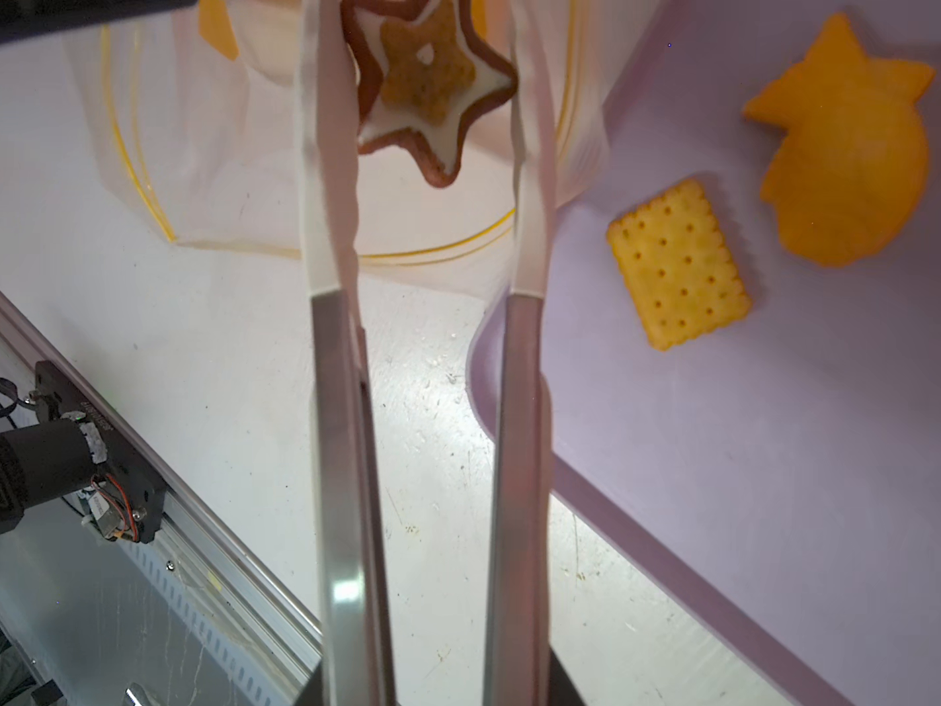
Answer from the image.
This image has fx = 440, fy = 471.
How close are the fingertips to the square cracker, distance-wise in mm?
Answer:
about 142 millimeters
Relative to the hand, does the fish cookie fall on the left or right?
Answer:
right
How much does the wrist need to advance for the fingertips to be even with the fish cookie in mm?
Answer:
about 83 millimeters
